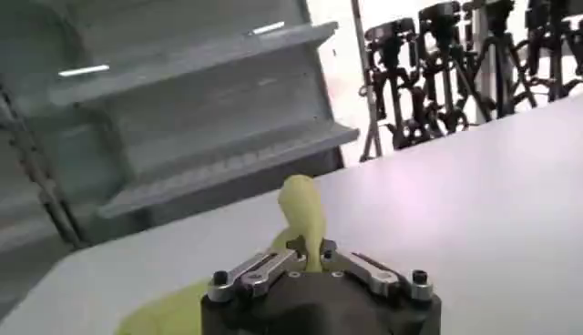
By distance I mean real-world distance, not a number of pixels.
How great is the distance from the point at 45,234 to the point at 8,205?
50.7 centimetres

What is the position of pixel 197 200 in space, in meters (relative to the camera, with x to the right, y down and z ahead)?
(-0.420, 0.131, 1.325)

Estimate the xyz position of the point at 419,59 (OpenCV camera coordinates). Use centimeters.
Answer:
(43.8, -38.5, 103.1)

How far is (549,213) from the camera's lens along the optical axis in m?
0.306

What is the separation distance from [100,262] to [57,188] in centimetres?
50.8

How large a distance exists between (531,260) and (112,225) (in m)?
1.125

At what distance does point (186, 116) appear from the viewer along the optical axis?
1267mm

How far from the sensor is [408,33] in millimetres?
1052

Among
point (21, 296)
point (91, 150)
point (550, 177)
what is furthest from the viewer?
point (21, 296)

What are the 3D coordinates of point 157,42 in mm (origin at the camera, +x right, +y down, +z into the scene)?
(-544, -518, 1201)

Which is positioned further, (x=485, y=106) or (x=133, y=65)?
(x=485, y=106)

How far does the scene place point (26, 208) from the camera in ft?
3.783

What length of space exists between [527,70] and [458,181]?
1.245 metres

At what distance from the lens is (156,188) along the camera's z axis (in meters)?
1.020

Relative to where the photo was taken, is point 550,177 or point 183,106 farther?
point 183,106

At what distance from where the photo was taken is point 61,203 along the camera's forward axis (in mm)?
826

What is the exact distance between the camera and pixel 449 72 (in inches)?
48.83

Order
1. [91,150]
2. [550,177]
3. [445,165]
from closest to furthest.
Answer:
[550,177] < [445,165] < [91,150]

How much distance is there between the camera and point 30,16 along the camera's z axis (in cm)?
93.0

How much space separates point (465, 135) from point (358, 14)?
50.2 centimetres

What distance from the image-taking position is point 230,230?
45.1cm

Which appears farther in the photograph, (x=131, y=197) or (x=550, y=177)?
(x=131, y=197)

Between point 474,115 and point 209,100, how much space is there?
123.9 centimetres
